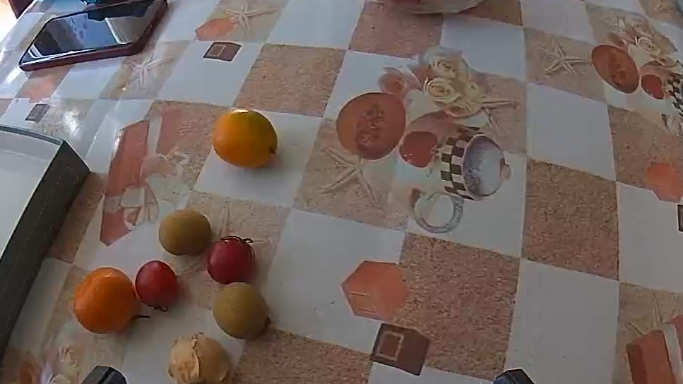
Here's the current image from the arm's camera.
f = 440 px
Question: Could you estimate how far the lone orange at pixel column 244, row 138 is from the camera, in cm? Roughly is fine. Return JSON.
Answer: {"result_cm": 23}

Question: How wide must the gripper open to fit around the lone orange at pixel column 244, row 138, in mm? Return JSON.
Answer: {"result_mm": 38}

